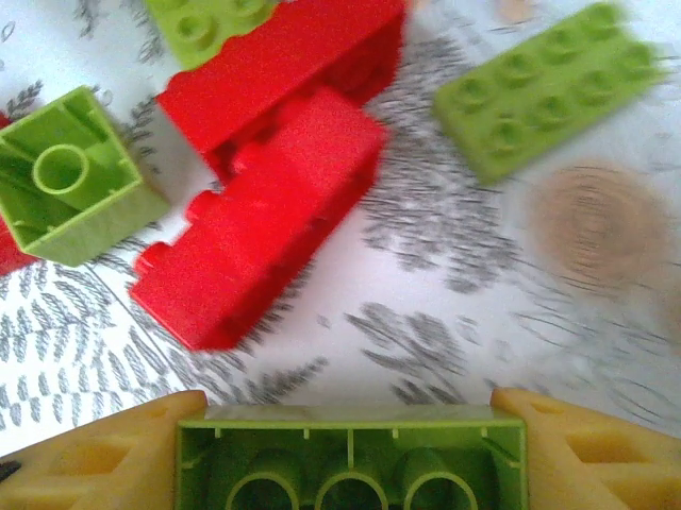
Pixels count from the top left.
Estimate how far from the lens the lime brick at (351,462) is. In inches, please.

It's about 3.0 in away.

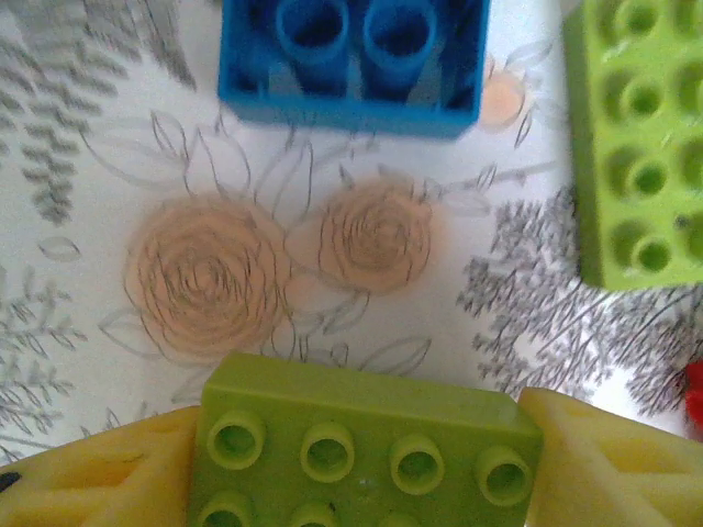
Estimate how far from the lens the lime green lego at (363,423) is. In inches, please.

It's about 3.0 in away.

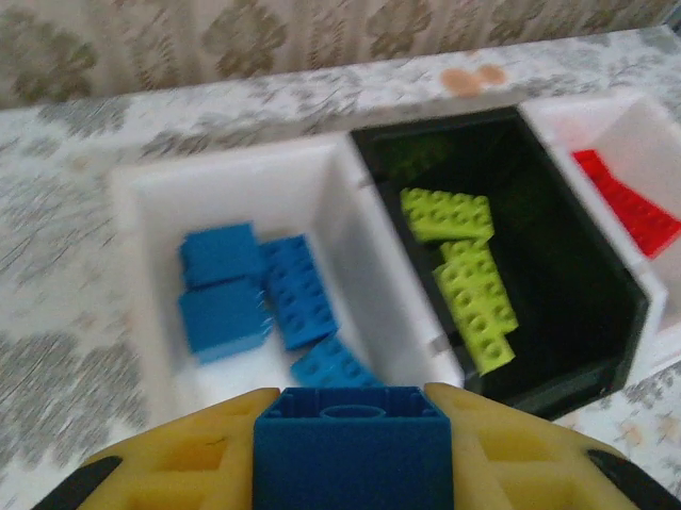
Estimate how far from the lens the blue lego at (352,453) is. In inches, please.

It's about 2.6 in away.

